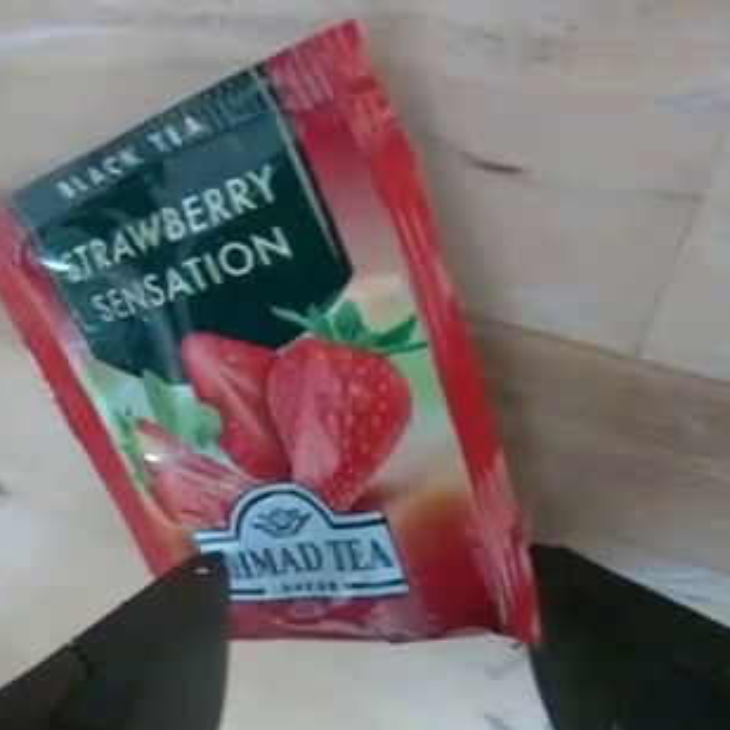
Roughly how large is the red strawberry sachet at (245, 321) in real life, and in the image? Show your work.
Physical size ≈ 8.0 cm
Edges: (149, 122), (399, 638)
Size in the image = √((399 - 149)² + (638 - 122)²) = 573 px
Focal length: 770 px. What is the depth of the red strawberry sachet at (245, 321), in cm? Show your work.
Distance = focal length × physical size / size in the image = 770 × 8.0 / 573 = 10.8 cm
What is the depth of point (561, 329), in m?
0.092
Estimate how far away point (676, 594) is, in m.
0.104
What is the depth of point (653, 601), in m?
0.083
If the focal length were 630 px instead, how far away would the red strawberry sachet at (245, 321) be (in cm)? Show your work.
Distance = focal length × physical size / size in the image = 630 × 8.0 / 573 = 8.8 cm
